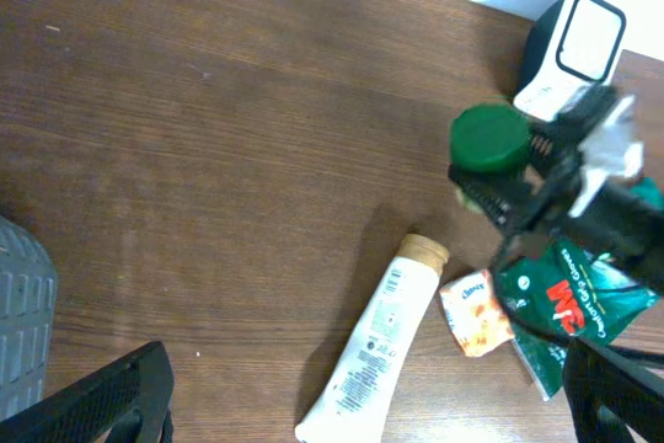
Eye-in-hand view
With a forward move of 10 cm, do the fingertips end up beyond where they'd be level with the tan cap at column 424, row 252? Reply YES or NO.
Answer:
NO
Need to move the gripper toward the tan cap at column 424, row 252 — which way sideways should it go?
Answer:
right
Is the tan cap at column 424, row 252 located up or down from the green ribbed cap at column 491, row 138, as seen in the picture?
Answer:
down
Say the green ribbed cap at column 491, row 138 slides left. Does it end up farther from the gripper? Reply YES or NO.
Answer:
NO
